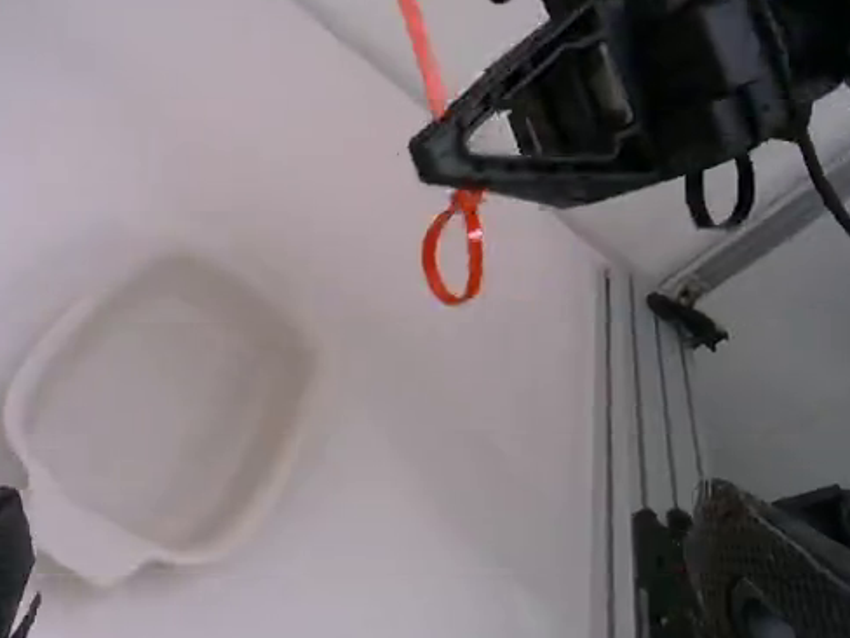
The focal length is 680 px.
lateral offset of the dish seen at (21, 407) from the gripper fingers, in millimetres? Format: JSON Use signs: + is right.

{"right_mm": -160}

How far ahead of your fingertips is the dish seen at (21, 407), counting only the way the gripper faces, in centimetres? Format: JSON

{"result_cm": 19.0}

